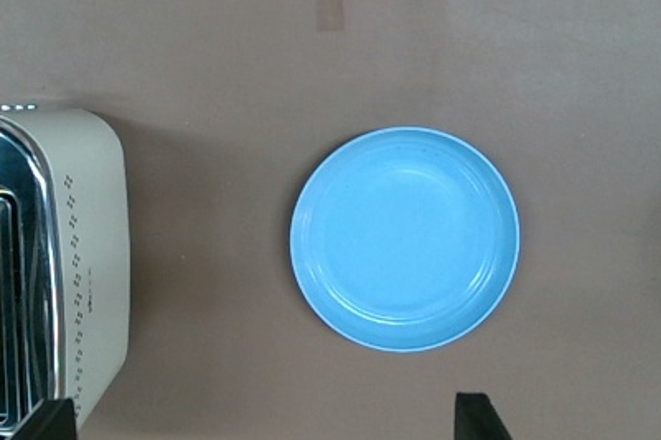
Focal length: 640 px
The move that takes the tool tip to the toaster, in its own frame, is 0.169 m to the left, 0.028 m up and 0.220 m forward.
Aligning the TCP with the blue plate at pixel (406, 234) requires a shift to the right.
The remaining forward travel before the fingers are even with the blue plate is 0.402 m.
